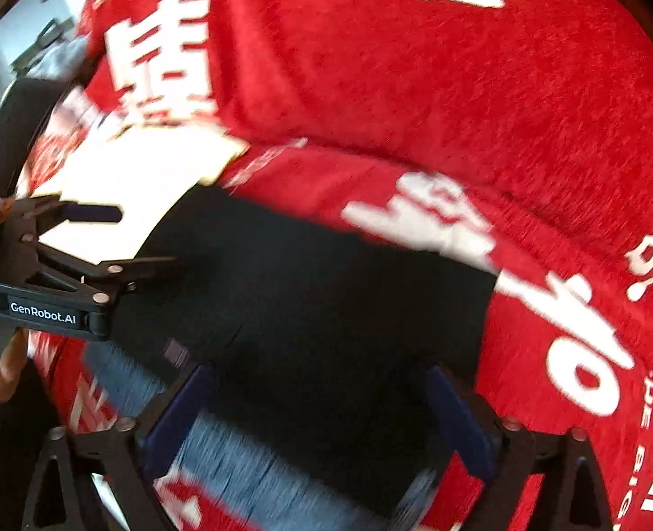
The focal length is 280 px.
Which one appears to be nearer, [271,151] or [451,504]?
[451,504]

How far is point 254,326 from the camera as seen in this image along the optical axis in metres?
0.15

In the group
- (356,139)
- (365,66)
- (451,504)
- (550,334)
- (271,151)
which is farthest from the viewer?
(271,151)

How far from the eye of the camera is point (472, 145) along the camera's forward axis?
0.23 metres

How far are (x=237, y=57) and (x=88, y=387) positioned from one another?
46.8 centimetres

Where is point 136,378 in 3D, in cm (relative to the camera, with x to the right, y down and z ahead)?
(-11.8, 6.8, 13.2)

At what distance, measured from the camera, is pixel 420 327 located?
0.14m

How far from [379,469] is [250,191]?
0.31m

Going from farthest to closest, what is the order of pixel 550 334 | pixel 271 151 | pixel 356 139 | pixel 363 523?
1. pixel 271 151
2. pixel 356 139
3. pixel 550 334
4. pixel 363 523

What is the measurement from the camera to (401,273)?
0.15 m

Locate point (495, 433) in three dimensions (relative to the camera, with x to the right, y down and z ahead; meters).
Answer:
(0.050, 0.048, 0.059)

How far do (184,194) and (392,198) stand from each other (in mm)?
215

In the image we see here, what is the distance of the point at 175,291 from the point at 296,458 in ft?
0.44

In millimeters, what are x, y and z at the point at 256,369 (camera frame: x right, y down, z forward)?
(-37, 55, 136)

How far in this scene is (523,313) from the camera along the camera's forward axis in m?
0.20

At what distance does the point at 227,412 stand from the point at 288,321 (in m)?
0.06

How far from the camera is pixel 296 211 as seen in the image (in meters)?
0.29

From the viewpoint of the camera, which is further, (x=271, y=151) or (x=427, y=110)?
(x=271, y=151)

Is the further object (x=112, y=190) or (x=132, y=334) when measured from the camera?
(x=112, y=190)

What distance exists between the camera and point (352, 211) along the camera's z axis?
0.28 meters

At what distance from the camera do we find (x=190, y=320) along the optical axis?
158mm

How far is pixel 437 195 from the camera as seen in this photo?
0.965 ft

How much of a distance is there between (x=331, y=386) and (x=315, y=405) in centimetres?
1.2
